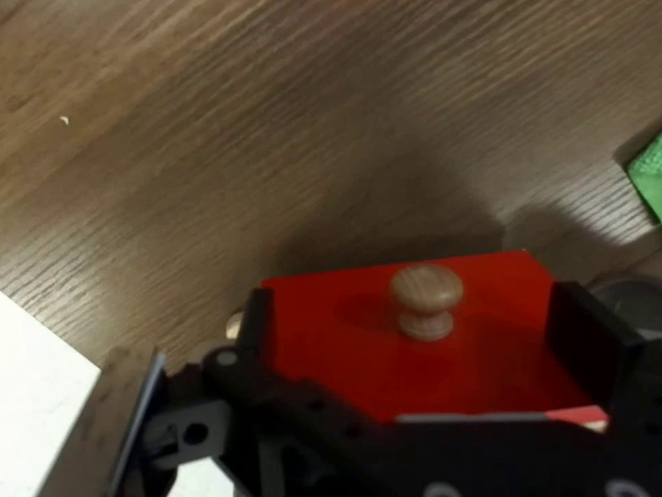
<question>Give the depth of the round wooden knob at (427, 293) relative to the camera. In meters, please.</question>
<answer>The depth is 0.160 metres.</answer>
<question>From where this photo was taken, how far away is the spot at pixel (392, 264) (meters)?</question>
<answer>Around 0.206 metres.</answer>
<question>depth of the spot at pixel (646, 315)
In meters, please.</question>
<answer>It's roughly 0.197 metres from the lens.</answer>
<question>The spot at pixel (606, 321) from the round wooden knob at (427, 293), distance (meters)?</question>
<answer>Roughly 0.050 metres.</answer>
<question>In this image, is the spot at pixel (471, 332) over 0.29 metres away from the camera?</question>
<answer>Nope</answer>
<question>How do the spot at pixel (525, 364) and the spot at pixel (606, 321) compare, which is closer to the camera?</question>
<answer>That's the spot at pixel (606, 321).</answer>
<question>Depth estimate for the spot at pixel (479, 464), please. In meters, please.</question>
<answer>Maybe 0.084 metres.</answer>
